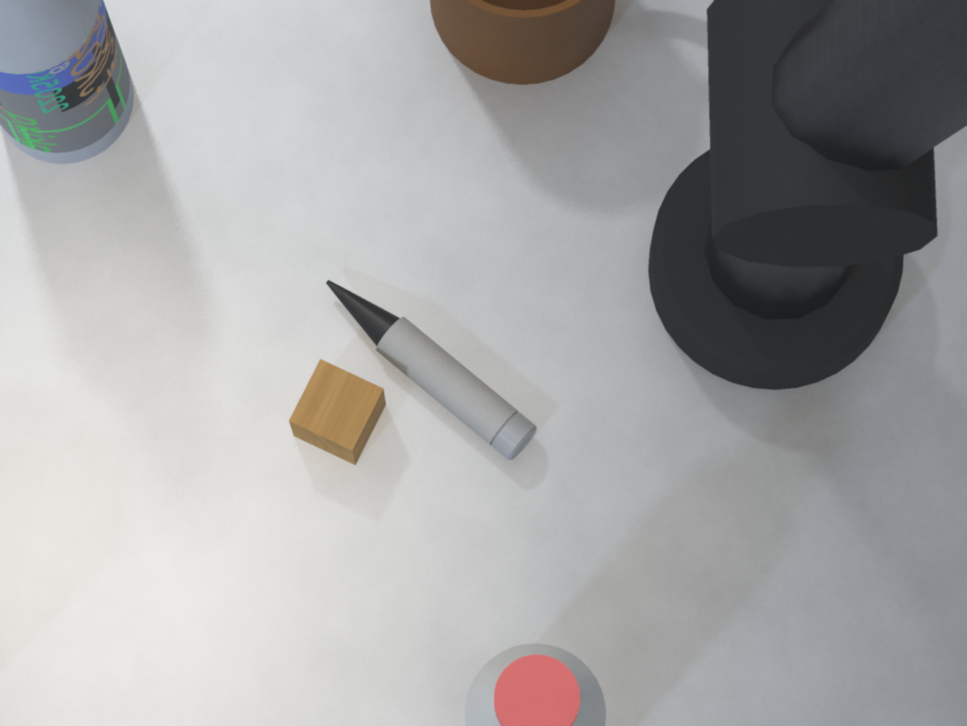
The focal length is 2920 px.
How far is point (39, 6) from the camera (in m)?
1.077
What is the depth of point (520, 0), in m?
1.231
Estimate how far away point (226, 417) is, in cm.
119.2
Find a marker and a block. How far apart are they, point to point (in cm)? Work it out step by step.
Marker: at (441, 375), depth ≈ 117.8 cm
Block: at (338, 411), depth ≈ 116.4 cm
Gap in the image plane ≈ 4.3 cm
Depth gap = 117.8 − 116.4 = 1.4 cm
Distance = √(gap in the image plane² + depth gap²) = √(4.3² + 1.4²) = 4.5 cm
